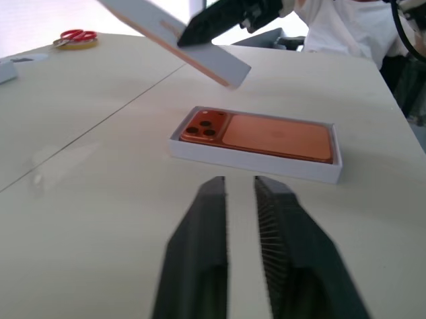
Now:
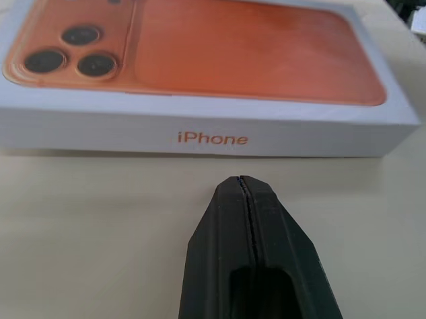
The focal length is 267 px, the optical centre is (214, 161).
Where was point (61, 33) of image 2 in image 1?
[199, 124]
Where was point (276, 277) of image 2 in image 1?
on the gripper
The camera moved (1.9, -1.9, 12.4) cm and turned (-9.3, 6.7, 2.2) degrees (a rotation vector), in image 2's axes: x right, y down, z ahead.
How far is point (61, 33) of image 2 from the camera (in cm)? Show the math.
Same point in image 1: (199, 124)
Lens distortion: small
Corrected for the turn = (199, 124) rotated by (9.3, -6.7, -2.2) degrees = (164, 79)
Shift in x = 164 - 61 = 103 px
Pixels from centre = 164 - 214 = -50 px
Depth = (focal length * move right - pixels from centre * move ahead) / shift = (267 * 1.9 - (-50) * 12.4) / 103 = (507.3 - (-620)) / 103 = 1127.3 / 103 = 10.9 cm
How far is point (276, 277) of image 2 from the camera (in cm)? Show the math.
Same point in image 1: it moves with the camera, so can't triangulate
Depth by eye ≈ 5.7 cm
